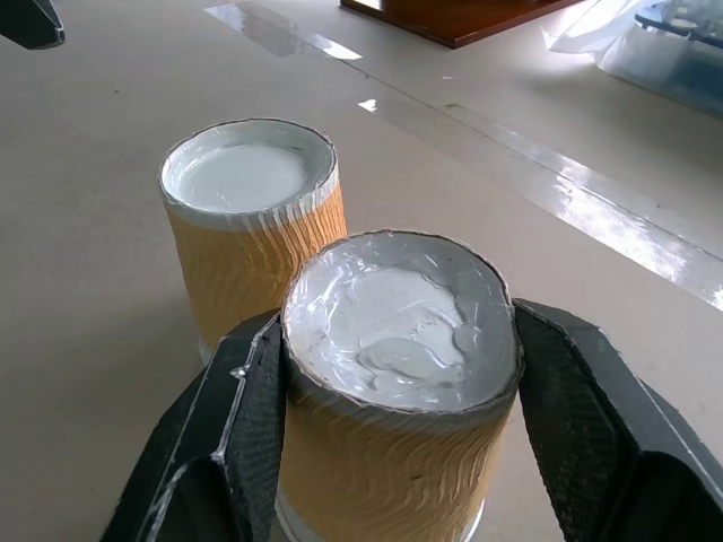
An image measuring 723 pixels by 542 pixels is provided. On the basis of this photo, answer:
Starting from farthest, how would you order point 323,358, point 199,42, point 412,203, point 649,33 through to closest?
point 199,42
point 649,33
point 412,203
point 323,358

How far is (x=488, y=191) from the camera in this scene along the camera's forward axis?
0.248m

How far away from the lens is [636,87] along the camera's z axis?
33.6cm

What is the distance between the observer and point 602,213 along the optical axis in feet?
0.764

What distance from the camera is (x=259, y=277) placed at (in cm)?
13.6

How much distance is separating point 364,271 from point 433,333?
0.024m

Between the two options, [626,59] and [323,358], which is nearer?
[323,358]

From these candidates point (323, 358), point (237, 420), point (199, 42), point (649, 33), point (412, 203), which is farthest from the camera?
point (199, 42)

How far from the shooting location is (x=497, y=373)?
8.7cm

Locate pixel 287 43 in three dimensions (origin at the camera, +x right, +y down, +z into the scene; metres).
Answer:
(-0.062, -0.202, 0.391)

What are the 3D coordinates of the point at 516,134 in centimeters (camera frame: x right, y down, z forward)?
(10.3, -8.8, 28.5)

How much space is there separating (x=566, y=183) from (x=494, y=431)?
8.04 inches

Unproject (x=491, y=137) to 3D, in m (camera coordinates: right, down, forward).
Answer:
(0.086, -0.086, 0.284)

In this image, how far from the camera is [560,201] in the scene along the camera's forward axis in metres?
0.241

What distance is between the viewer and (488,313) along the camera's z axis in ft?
0.326

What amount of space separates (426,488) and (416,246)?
5.7 cm

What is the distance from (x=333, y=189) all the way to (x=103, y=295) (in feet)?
0.438

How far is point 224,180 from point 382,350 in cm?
7.6

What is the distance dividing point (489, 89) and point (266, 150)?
0.802 feet

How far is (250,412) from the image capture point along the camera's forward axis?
0.070 metres

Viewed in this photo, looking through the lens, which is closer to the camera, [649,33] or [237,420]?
[237,420]

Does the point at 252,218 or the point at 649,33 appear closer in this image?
the point at 252,218

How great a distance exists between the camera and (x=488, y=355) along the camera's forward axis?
0.091 metres
